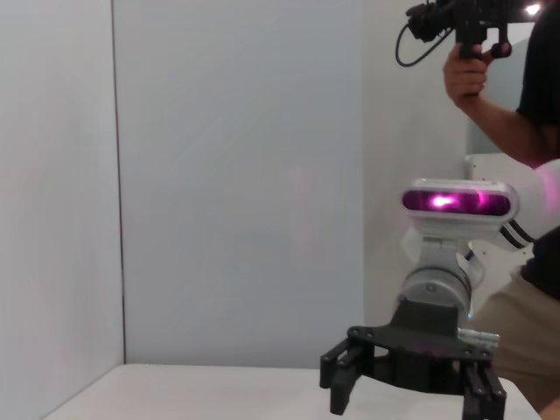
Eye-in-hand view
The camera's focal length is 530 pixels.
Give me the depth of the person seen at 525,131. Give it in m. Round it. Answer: 0.90
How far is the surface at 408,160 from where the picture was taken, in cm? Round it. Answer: 141
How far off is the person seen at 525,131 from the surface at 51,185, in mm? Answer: 740
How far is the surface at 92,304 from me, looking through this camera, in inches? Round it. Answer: 30
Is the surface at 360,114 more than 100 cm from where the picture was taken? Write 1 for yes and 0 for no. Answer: 0
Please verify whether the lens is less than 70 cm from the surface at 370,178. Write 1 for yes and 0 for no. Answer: 0
